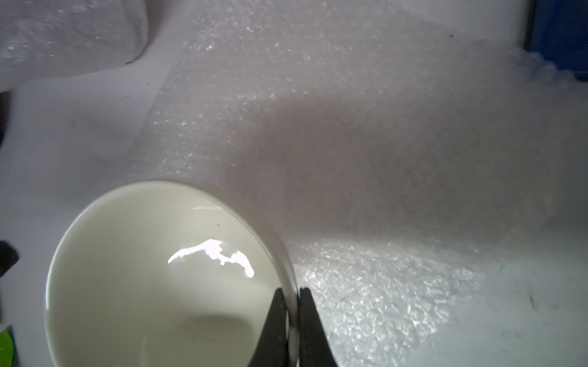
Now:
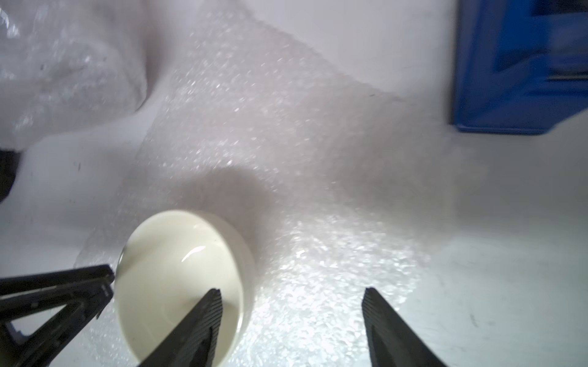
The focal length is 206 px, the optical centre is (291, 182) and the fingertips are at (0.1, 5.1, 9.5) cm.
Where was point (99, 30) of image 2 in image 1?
out of view
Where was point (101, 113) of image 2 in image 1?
[95, 54]
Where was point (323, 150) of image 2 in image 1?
[382, 106]
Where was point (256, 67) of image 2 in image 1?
[297, 4]
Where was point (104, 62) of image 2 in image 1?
out of view
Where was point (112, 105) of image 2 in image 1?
[107, 44]
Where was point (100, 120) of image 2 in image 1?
[94, 63]
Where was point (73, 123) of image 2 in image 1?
[65, 63]
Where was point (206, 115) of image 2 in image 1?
[234, 63]
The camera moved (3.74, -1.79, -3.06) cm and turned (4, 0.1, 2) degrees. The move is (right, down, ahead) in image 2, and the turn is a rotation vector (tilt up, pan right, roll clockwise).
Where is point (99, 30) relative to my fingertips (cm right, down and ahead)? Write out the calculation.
Match in image 1: out of view, so can't triangulate
Estimated depth: about 17.6 cm
Right of the camera: about -16.5 cm
Down from the camera: about -12.1 cm
Offset = (right, down, depth) - fingertips = (-16.5, -12.1, 17.6) - (0.1, 5.1, 9.5) = (-16.6, -17.2, 8.1) cm
Between the fingers? no
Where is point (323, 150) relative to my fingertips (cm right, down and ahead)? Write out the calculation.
Match in image 1: (382, 106)
Lens distortion: small
Without the rotation = (382, 106) rotated by (-4, -0.1, -2) degrees = (377, 119)
Disparity in x = 377 - 323 = 54 px
Pixels from centre = 377 - 291 = 86 px
Depth = (focal length * move right - pixels from centre * move ahead) / disparity = (206 * 3.74 - 86 * (-3.06)) / 54 = (770.44 - (-263.16)) / 54 = 1033.6 / 54 = 19.1 cm
Right of the camera: about 2.9 cm
Down from the camera: about -2.7 cm
Offset = (right, down, depth) - fingertips = (2.9, -2.7, 19.1) - (0.1, 5.1, 9.5) = (2.8, -7.8, 9.6) cm
Between the fingers? no
